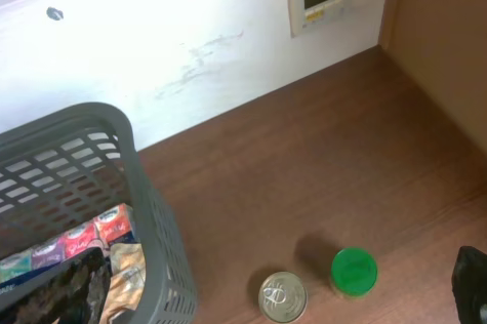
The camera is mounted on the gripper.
1. Which way should the green-and-red labelled jar slide to reach the nearer side edge of the photo, left or right?
a) left b) right
b
2. If the arm reached for the image centre instead of the green-and-red labelled jar, which way would it be off from the green-and-red labelled jar, right or left?
a) left b) right
a
3. Suppose the basket at (52, 172) gets flicked horizontally so it leaves the picture as soon as possible. Does it go right or left?
a) right b) left
b
